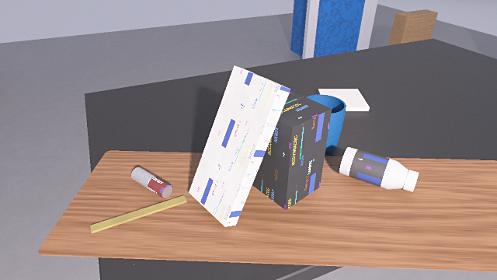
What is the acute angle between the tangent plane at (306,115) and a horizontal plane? 1 degree
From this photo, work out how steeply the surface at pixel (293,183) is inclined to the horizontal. 90 degrees
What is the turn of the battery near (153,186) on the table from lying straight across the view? 37 degrees
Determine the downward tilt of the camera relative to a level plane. 33 degrees
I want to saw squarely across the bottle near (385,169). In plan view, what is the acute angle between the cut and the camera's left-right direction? 59 degrees
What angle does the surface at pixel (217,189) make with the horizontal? 62 degrees
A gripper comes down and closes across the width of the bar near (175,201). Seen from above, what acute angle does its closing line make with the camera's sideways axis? 63 degrees
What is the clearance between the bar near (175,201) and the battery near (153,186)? 0.6 centimetres
